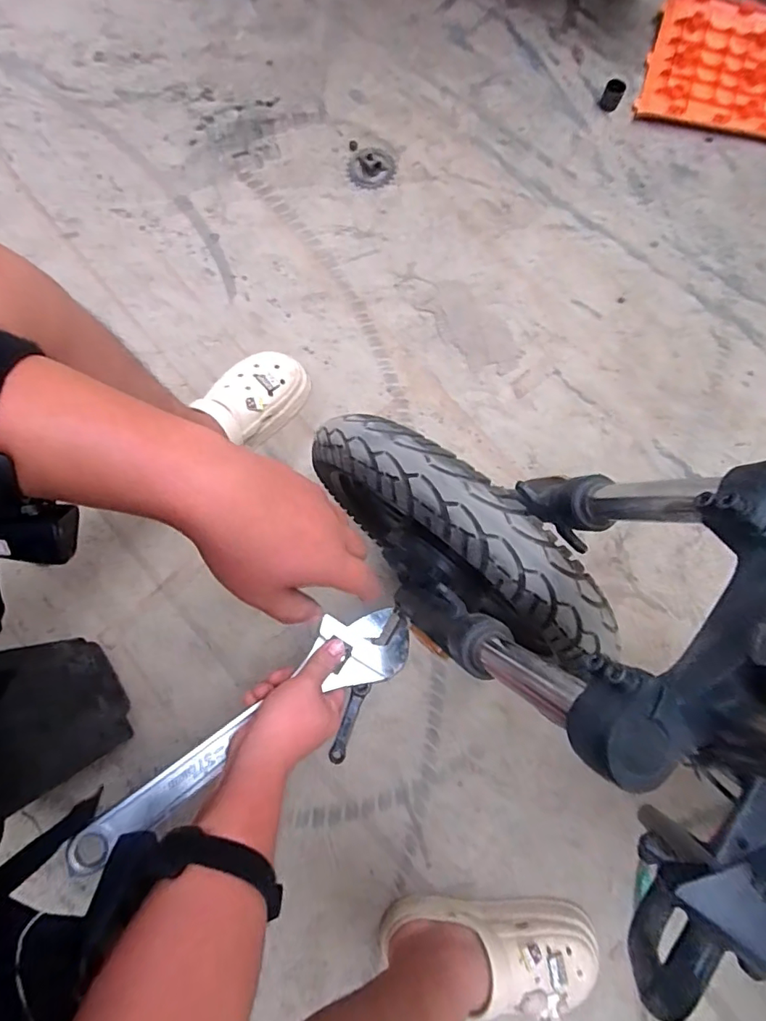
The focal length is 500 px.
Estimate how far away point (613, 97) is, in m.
0.893
